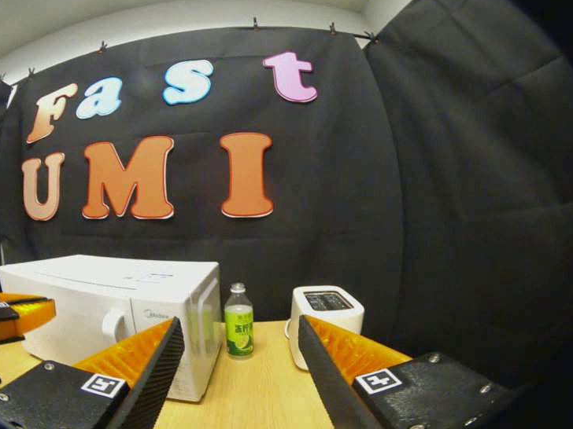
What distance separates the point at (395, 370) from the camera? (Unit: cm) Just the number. 7.5
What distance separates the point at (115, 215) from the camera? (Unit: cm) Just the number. 68.0
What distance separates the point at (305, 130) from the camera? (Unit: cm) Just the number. 77.8
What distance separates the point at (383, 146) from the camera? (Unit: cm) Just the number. 81.4
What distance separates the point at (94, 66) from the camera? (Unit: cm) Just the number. 67.1
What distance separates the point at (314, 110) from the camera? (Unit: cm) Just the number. 78.7
